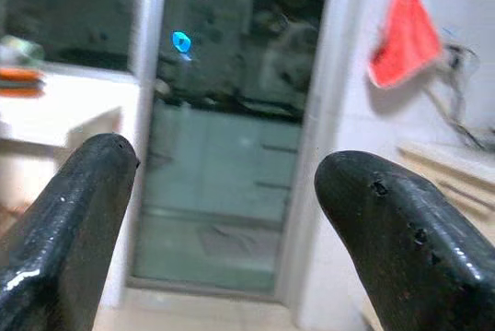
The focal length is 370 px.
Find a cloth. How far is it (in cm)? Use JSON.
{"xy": [409, 47], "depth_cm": 93.5}
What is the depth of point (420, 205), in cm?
6.6
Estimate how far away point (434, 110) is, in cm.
101.0
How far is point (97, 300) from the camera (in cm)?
7.6
